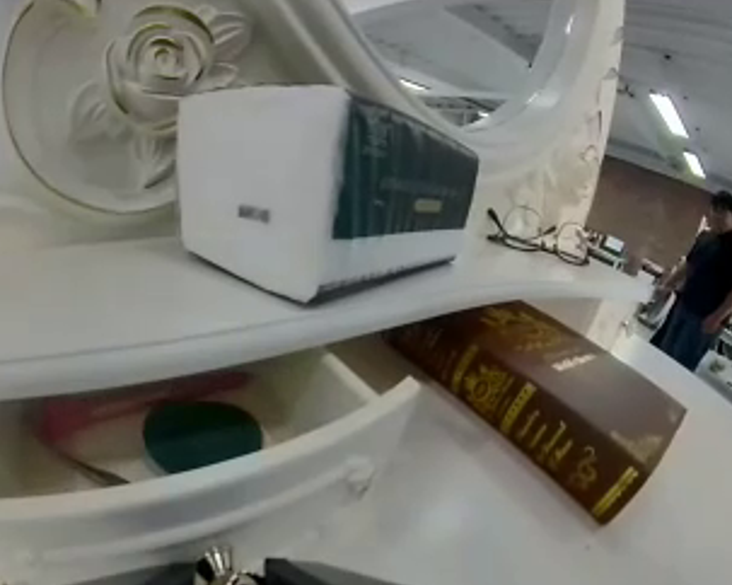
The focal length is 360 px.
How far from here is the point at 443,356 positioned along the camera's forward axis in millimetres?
299

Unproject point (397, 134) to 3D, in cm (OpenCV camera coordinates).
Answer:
(1.4, -6.1, 15.0)

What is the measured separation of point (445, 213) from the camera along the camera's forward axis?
22.4 cm

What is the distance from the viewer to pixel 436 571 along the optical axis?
15.0 centimetres

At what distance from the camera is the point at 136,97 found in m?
0.165

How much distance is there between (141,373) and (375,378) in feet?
0.712

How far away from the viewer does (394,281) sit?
0.199 m

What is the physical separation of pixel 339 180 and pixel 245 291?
5.8 centimetres

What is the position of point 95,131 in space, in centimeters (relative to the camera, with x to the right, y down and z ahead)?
(-14.0, -10.1, 16.8)

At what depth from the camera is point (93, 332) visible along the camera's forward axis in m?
0.095

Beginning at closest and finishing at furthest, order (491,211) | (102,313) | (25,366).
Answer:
(25,366) → (102,313) → (491,211)

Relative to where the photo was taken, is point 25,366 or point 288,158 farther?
point 288,158

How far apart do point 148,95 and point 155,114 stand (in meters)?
0.012

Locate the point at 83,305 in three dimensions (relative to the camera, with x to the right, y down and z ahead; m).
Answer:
(-0.103, 0.000, 0.110)

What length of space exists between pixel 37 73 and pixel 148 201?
9.7cm

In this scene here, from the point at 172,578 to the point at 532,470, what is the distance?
0.239 meters

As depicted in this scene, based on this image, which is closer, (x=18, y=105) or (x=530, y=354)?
(x=18, y=105)

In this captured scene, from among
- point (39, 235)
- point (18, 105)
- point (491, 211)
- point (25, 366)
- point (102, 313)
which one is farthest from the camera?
point (491, 211)

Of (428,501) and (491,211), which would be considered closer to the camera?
(428,501)

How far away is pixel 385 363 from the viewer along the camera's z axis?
31.6 centimetres

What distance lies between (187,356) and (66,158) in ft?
0.519

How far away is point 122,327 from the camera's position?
0.336 ft

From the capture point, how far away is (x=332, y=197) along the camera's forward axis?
0.127m
